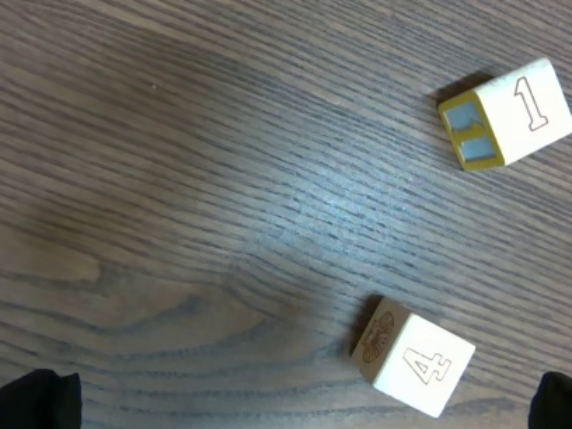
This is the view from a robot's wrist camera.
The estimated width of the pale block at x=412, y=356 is 1.5 in.
